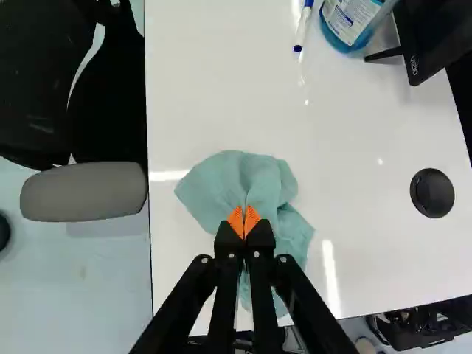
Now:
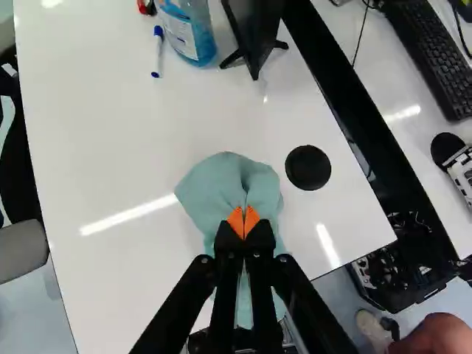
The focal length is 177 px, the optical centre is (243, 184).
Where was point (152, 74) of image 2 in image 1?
[294, 47]
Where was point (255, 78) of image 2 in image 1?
[415, 83]
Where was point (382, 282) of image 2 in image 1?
[396, 318]
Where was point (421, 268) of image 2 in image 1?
[438, 315]
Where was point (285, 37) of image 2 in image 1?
hidden
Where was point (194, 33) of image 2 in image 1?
[374, 17]
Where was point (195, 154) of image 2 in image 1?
[321, 145]
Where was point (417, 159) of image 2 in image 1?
out of view
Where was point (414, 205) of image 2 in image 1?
out of view
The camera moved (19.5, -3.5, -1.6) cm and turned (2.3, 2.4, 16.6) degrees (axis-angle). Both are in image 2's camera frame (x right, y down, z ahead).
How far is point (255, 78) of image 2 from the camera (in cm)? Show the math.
In image 1: (415, 83)
Lens distortion: too large to triangulate
Depth by eye ≈ 32.1 cm
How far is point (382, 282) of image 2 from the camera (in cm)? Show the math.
In image 1: (396, 318)
Lens distortion: too large to triangulate
Depth by eye ≈ 89.3 cm
